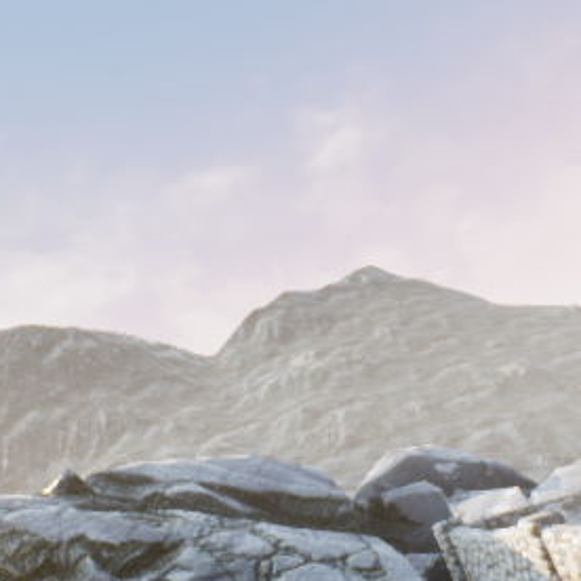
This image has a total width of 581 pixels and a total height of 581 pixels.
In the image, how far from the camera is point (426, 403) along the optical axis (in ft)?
252

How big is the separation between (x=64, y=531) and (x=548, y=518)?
11.0 metres

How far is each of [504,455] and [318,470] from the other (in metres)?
37.8

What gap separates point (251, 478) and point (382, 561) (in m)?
5.67

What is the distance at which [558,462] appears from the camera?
179ft

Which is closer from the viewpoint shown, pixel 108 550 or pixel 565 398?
pixel 108 550

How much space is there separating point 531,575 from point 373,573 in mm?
3507

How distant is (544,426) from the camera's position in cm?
6297

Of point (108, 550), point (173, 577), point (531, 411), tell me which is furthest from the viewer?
point (531, 411)

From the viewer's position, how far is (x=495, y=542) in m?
17.4

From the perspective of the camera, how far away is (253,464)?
2392 centimetres

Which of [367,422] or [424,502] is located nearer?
[424,502]

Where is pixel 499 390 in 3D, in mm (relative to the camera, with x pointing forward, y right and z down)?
(78858, 21159, 10085)

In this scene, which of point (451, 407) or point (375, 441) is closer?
point (375, 441)

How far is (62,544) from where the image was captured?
55.2 ft

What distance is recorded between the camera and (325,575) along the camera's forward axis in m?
16.9

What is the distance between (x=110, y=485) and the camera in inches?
816

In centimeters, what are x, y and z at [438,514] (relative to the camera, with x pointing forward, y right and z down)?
(2347, 431, 688)

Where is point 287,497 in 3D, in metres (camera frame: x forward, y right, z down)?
(21.83, -0.38, 6.20)

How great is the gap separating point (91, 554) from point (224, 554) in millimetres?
3234

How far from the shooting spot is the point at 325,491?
22596mm

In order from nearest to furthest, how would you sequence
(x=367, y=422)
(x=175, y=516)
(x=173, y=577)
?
(x=173, y=577)
(x=175, y=516)
(x=367, y=422)

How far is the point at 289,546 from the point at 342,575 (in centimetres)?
165
